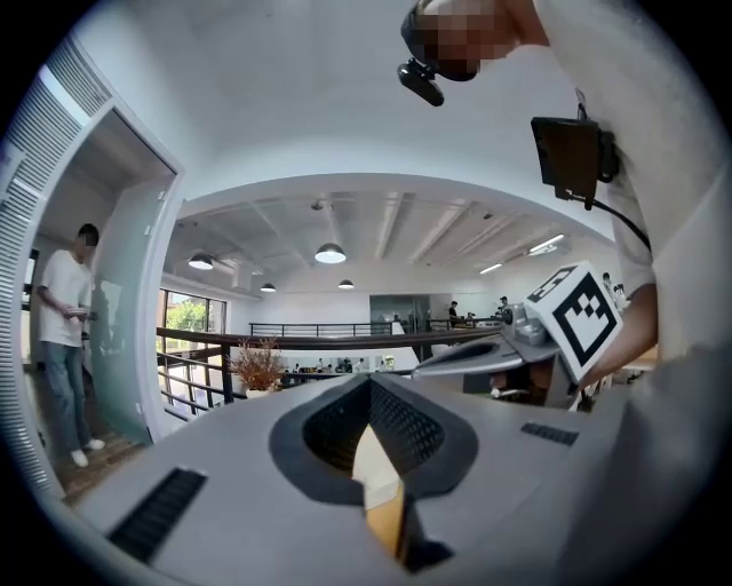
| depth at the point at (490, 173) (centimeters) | 109 |
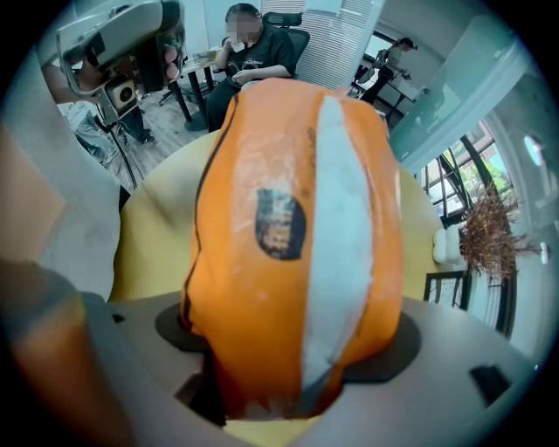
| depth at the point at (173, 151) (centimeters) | 125 |
